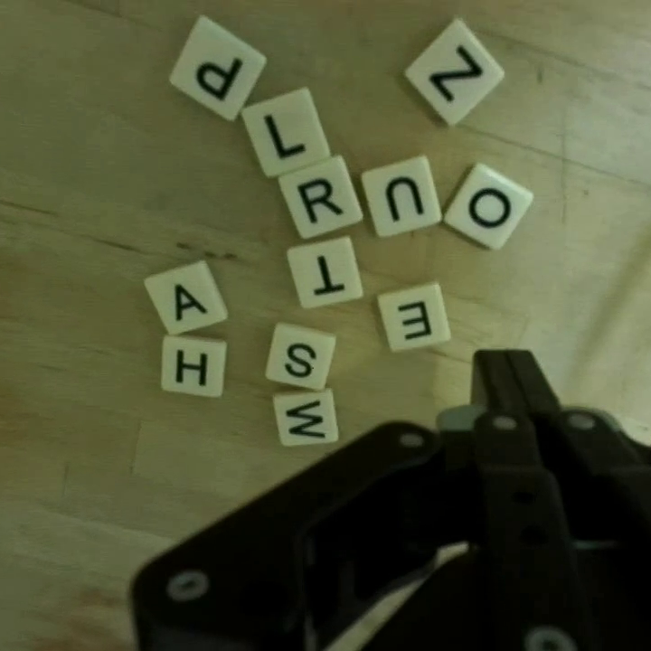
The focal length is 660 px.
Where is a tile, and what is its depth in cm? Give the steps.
Pixel: (453, 73)
Opposite edges: (426, 100), (483, 45)
Apparent span = √((483 - 426)² + (100 - 45)²) = 79 px
Real span ≈ 1.9 cm
Depth = focal length · real span / apparent span = 660 · 1.9 / 79 = 15.9 cm
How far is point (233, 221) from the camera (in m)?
0.19
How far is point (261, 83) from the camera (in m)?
0.17
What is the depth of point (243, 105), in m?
0.18
